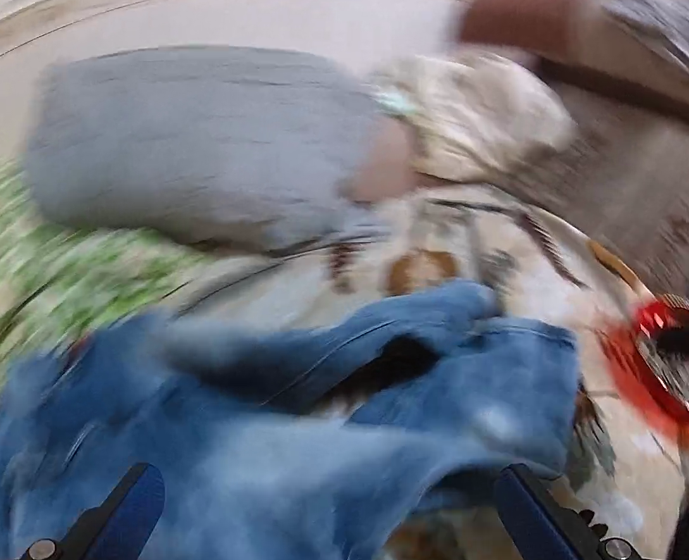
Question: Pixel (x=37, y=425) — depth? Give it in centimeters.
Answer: 25.4

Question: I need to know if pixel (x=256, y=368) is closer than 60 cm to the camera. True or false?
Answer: true

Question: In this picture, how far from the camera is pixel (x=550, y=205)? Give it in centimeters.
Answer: 65.5

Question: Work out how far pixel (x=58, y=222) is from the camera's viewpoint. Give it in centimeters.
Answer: 45.0

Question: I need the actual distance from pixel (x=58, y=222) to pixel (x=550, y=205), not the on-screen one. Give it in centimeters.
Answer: 82.1

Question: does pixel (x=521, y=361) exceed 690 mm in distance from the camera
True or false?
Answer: false

